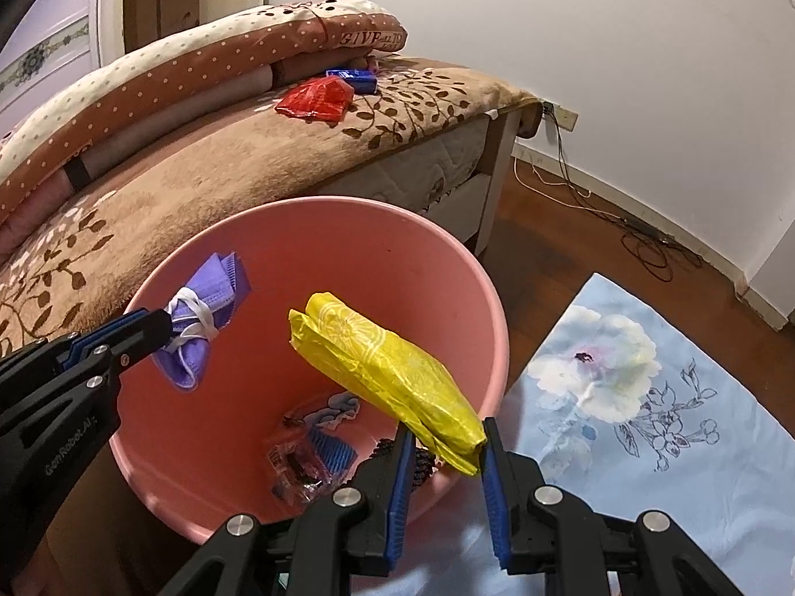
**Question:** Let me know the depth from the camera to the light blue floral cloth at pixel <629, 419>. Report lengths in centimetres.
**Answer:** 19.0 centimetres.

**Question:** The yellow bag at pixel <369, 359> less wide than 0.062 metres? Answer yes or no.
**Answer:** Yes.

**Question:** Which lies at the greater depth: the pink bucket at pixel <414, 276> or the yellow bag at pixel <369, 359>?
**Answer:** The pink bucket.

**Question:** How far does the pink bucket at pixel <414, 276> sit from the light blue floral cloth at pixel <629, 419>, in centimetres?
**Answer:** 16.6 centimetres.

